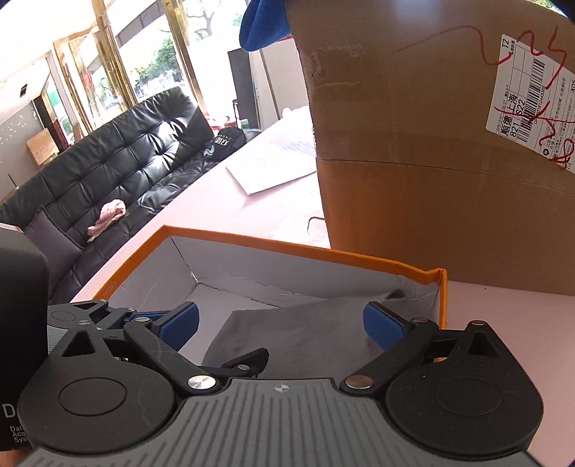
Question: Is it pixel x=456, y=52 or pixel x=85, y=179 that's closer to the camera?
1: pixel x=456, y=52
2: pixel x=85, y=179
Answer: 1: pixel x=456, y=52

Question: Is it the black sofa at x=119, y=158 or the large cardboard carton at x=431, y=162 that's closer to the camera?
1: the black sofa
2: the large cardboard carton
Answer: 2: the large cardboard carton

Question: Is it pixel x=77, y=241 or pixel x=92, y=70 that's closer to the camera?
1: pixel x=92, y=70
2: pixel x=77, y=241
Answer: 2: pixel x=77, y=241

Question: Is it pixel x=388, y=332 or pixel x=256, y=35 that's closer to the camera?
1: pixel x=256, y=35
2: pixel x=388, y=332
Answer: 2: pixel x=388, y=332

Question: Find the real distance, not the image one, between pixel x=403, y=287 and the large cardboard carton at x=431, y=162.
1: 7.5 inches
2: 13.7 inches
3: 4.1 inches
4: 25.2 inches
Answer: 3: 4.1 inches

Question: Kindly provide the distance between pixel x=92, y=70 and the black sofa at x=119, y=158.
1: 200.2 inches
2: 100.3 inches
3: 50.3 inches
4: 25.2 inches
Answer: 2: 100.3 inches

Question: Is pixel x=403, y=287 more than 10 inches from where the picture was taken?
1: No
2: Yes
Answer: 1: No

